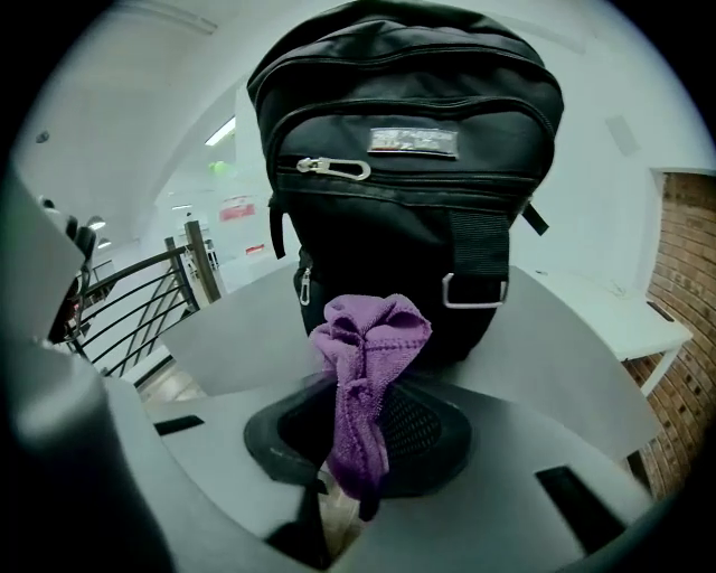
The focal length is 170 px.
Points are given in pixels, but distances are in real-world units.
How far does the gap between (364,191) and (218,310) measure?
2.113ft

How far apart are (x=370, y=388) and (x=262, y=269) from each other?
88.3 cm

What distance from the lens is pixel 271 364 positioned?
26.9 cm

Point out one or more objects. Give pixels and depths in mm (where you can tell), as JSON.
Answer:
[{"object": "backpack", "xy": [407, 91]}, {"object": "cloth", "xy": [370, 335], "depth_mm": 99}]

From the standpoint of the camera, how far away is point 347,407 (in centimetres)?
8.6

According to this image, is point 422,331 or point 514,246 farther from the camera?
point 514,246

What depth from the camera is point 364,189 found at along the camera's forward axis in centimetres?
10.4

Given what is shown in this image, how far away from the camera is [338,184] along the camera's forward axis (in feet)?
0.345

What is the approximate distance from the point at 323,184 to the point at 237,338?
40.5 centimetres

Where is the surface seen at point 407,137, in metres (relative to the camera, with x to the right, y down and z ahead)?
(0.032, -0.106, 0.093)

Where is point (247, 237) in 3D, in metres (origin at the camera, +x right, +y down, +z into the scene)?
(-0.580, -0.260, 0.747)

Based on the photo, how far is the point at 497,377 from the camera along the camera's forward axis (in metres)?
0.198

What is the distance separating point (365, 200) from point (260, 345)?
354mm

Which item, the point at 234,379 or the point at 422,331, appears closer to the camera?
the point at 422,331

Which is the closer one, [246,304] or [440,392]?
[440,392]

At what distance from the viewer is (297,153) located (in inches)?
4.12

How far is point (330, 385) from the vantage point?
0.086 meters

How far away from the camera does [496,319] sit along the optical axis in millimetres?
321
